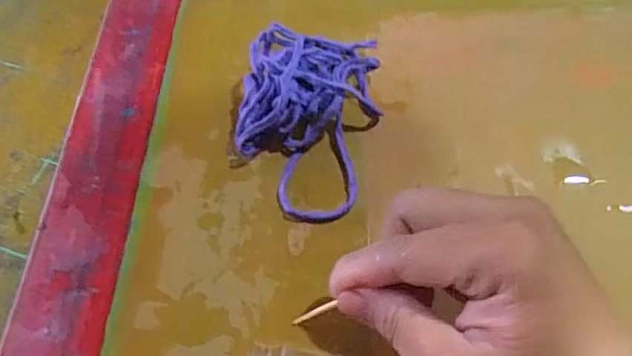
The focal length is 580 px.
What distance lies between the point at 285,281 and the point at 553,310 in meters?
0.109

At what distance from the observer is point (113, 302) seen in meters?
0.239

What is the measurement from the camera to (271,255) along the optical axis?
248 mm

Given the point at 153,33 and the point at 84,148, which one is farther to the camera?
the point at 153,33

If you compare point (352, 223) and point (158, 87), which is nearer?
point (352, 223)

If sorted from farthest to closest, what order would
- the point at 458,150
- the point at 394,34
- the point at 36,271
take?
the point at 394,34
the point at 458,150
the point at 36,271

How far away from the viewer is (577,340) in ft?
0.562

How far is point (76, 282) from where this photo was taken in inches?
9.63

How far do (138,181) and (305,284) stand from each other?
0.307ft

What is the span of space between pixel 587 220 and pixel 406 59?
0.119 metres

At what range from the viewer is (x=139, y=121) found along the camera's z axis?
0.937ft

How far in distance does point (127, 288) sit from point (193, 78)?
11.4 cm

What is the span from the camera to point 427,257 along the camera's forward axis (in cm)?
19.2

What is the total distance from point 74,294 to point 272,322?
0.278 ft

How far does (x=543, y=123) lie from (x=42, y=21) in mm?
300

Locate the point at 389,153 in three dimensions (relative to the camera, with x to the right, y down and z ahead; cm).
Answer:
(3.5, -1.1, 27.6)

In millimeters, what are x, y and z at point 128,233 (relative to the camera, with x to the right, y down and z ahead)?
(-83, 24, 255)

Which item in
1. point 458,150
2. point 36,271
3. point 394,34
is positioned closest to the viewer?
point 36,271

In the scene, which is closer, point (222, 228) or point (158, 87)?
point (222, 228)

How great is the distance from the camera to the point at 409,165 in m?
0.272

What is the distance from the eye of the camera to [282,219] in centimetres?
25.7

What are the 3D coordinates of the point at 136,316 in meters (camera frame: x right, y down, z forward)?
(-0.073, 0.056, 0.235)

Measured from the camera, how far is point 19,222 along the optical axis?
287mm
